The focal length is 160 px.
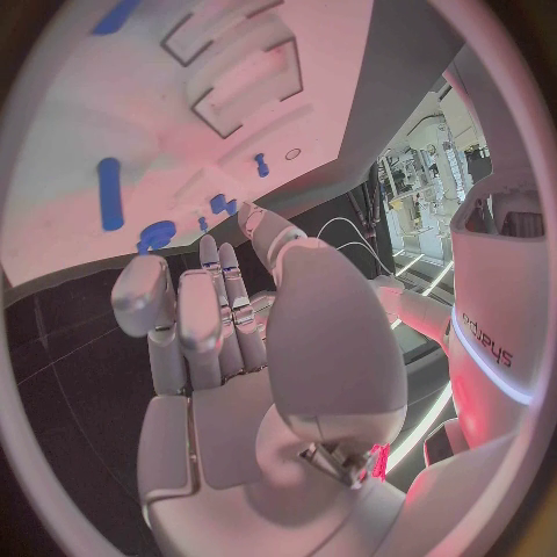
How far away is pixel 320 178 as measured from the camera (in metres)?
0.33

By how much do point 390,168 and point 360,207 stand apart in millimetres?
2859

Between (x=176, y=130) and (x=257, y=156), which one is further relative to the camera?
(x=257, y=156)

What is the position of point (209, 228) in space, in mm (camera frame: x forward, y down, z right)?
(344, -94, -150)

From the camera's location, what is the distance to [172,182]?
0.448 feet

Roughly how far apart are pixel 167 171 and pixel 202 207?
0.11m

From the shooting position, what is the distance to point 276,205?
41.8cm

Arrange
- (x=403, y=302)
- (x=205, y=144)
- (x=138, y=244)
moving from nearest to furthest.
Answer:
(x=205, y=144) < (x=138, y=244) < (x=403, y=302)

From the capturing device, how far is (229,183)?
0.637 feet

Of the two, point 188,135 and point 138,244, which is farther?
point 138,244

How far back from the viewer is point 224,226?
1.310 feet

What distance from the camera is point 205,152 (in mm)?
124

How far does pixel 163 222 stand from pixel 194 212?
0.179 feet

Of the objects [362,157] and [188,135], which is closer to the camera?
[188,135]

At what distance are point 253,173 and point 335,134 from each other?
0.12 m

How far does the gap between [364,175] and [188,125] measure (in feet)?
1.90

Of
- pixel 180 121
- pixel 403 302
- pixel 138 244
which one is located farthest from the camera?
pixel 403 302

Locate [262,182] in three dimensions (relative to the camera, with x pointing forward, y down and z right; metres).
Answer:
(0.238, -0.125, -0.017)

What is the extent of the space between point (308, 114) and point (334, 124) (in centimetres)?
5.5

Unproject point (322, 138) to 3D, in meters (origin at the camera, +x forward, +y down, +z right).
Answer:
(0.174, -0.151, 0.067)

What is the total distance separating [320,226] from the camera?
2.314 ft

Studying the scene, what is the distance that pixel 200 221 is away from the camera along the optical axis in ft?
0.77

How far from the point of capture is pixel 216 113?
7.3 centimetres
